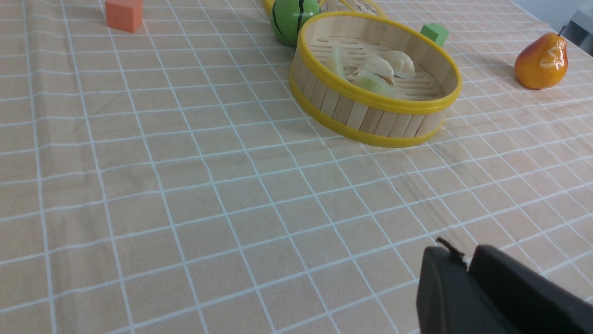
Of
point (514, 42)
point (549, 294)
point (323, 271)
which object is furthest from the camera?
point (514, 42)

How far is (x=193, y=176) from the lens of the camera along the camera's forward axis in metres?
0.421

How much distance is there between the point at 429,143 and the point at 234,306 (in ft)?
1.155

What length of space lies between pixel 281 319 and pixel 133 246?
0.456 ft

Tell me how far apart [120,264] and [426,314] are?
0.968 feet

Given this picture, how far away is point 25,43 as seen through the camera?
19.54 inches

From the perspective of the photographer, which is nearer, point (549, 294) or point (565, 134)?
point (549, 294)

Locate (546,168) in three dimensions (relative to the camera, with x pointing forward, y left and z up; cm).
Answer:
(60.0, -35.3, 0.6)

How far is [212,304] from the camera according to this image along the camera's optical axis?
0.339 meters

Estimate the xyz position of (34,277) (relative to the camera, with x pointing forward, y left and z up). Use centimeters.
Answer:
(31.7, 20.0, -7.9)

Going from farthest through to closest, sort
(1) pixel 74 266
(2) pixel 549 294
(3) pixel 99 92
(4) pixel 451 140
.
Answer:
(4) pixel 451 140 > (3) pixel 99 92 > (1) pixel 74 266 > (2) pixel 549 294

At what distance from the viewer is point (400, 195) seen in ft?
1.598

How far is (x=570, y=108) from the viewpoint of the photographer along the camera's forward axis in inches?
29.36

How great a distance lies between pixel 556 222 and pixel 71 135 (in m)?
0.569

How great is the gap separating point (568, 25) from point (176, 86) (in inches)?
45.89

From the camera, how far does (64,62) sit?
490 millimetres

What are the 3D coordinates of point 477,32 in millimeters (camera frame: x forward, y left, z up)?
(884, -375, 294)

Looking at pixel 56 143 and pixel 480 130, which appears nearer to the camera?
pixel 56 143

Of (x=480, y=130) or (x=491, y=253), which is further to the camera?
(x=480, y=130)

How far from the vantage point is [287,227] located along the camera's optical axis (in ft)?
1.341

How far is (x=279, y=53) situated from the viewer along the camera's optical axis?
625 millimetres

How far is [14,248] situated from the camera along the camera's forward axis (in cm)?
32.8

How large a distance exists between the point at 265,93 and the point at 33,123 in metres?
0.261
